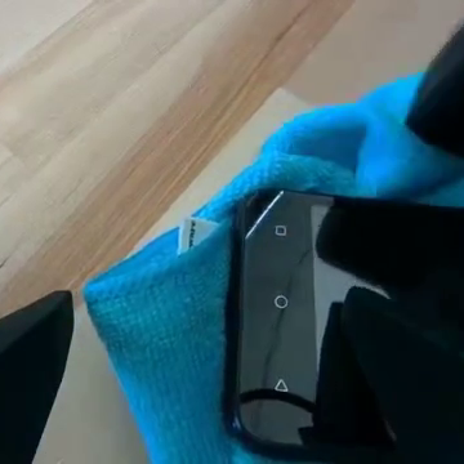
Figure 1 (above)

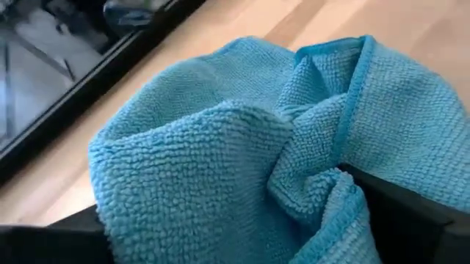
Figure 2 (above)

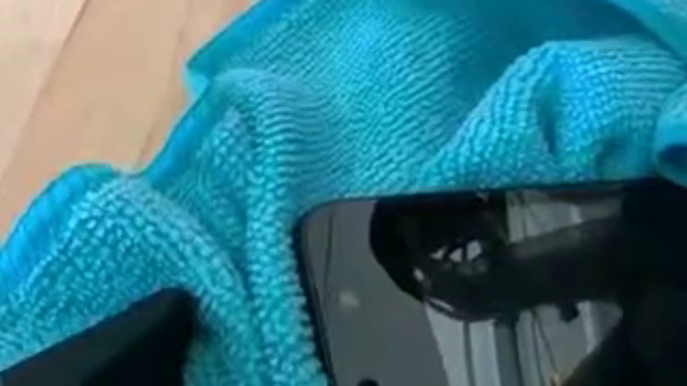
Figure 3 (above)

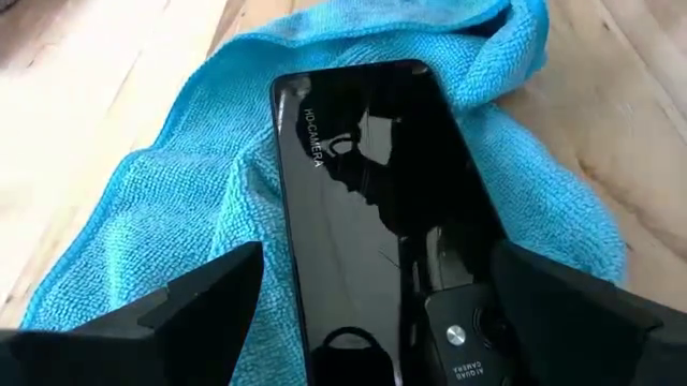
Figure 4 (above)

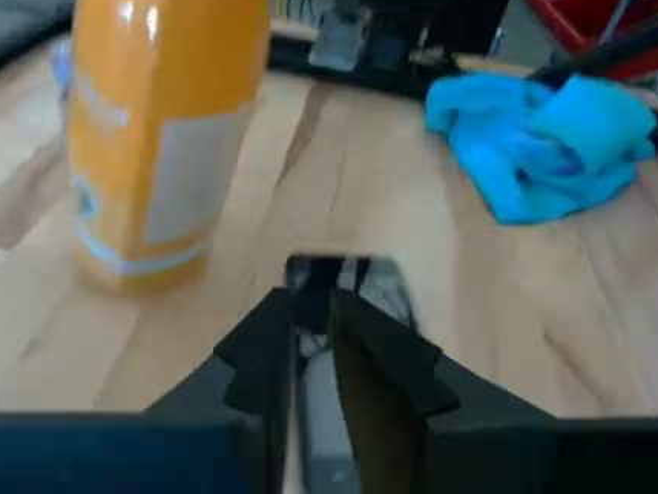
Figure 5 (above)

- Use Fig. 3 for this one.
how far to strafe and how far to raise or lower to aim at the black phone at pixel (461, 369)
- Lining up the fingers on the black phone at pixel (461, 369) means moving them 5 mm to the right and 2 mm down.
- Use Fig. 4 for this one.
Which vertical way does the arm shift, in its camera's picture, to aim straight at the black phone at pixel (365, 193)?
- Aiming the end effector at the black phone at pixel (365, 193) requires, in the camera image, a move up.
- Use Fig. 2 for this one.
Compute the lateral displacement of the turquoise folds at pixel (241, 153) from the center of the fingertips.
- For the fingers to line up with the turquoise folds at pixel (241, 153), the hand should shift 8 mm to the left.
